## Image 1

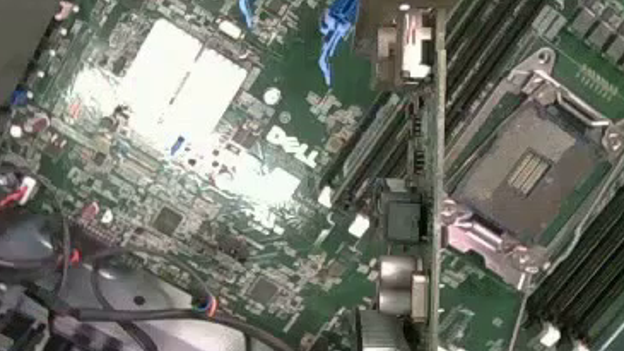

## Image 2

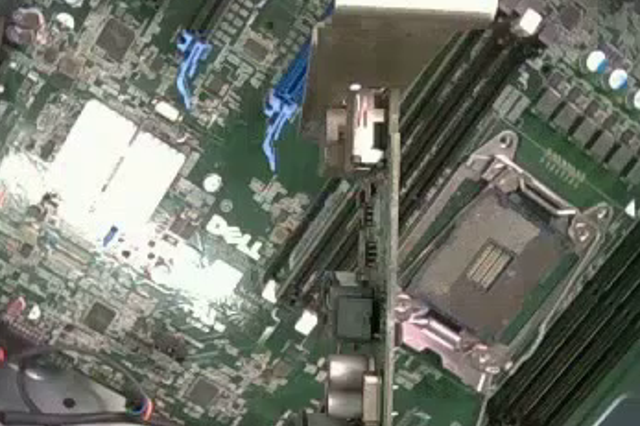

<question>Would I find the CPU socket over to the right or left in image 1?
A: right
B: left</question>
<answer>A</answer>
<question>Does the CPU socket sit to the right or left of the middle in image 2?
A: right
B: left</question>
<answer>A</answer>
